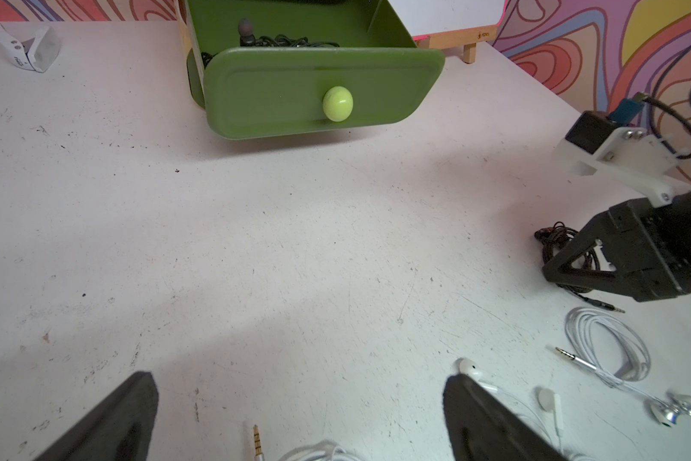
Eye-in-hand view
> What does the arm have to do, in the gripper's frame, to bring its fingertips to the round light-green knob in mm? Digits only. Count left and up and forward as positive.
[-24, 69, 173]
